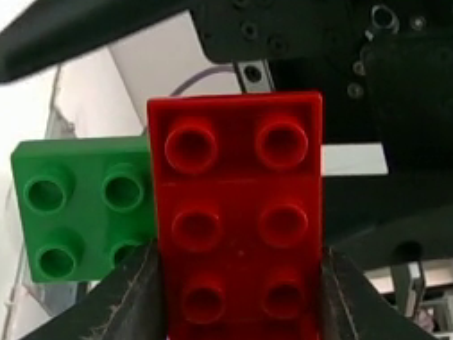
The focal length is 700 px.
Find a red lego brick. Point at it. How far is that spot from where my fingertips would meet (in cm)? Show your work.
Where the fingertips would meet: pixel (243, 261), depth ≈ 14.9 cm
Red lego brick: pixel (235, 156), depth ≈ 13.4 cm
Forward = object depth - fingertip depth = 13.4 - 14.9 = -1.5 cm
Right of the fingertips ≈ -0.1 cm
Down from the fingertips ≈ -2.2 cm
Straight-line distance = sqrt(forward^2 + right^2 + down^2) = sqrt((-1.5)^2 + (-0.1)^2 + (-2.2)^2) = 2.7 cm
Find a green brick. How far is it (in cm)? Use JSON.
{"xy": [83, 190], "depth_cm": 14.9}
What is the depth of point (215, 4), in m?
0.209
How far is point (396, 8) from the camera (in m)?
0.195
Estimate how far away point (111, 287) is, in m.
0.116
